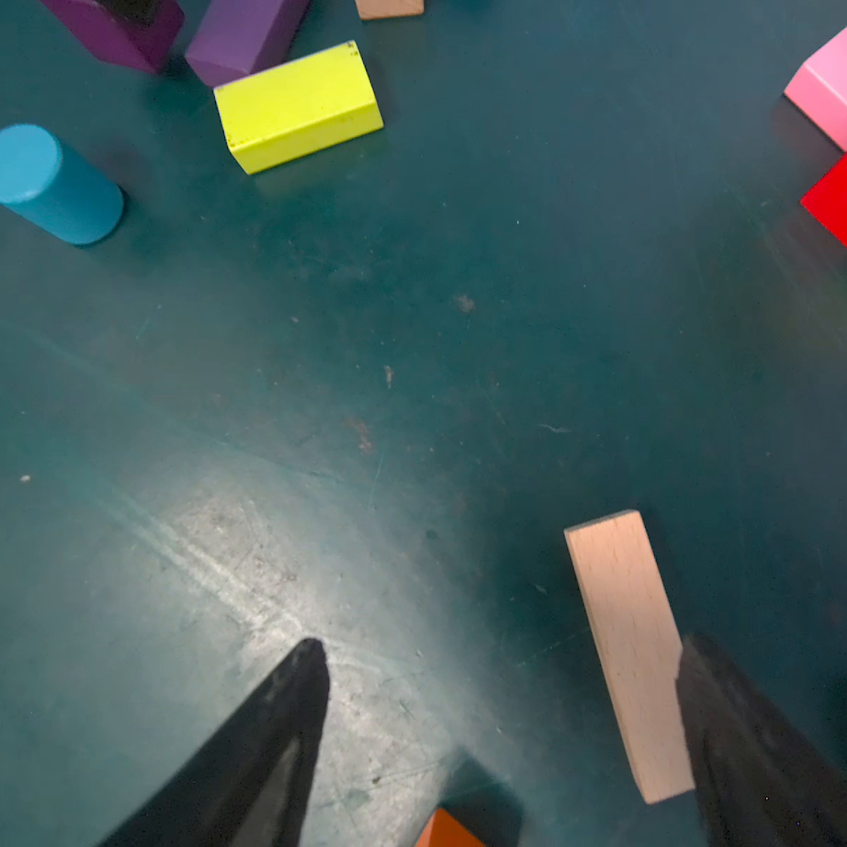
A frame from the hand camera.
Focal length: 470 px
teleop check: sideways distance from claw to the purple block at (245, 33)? 4.2 inches left
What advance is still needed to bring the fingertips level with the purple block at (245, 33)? around 7.0 inches
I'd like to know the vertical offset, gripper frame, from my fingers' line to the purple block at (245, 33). 5.0 inches up
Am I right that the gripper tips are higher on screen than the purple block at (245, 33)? no
